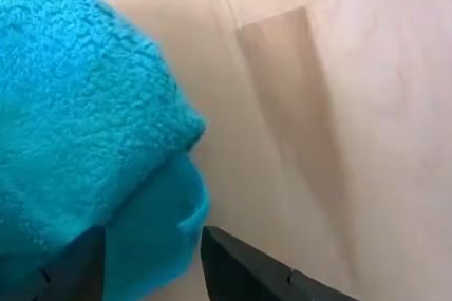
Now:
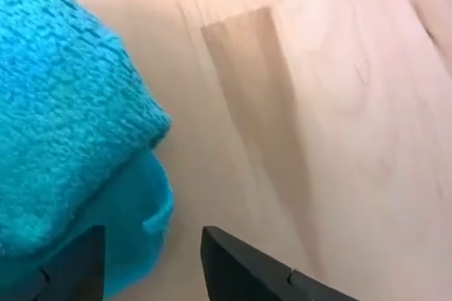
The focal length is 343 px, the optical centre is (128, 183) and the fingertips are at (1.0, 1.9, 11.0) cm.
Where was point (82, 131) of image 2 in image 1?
[121, 135]
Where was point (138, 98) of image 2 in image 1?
[175, 103]
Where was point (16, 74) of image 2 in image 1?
[56, 80]
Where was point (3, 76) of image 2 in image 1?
[44, 82]
